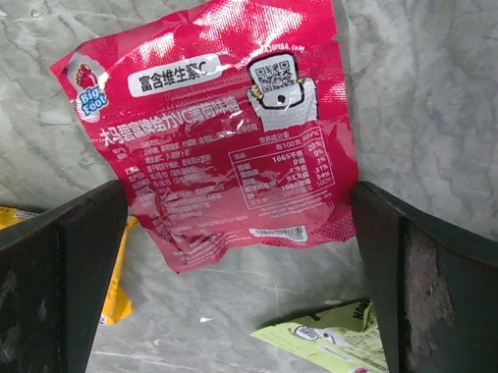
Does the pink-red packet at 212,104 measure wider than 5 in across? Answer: no
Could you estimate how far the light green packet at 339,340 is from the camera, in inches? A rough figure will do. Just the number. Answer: 7
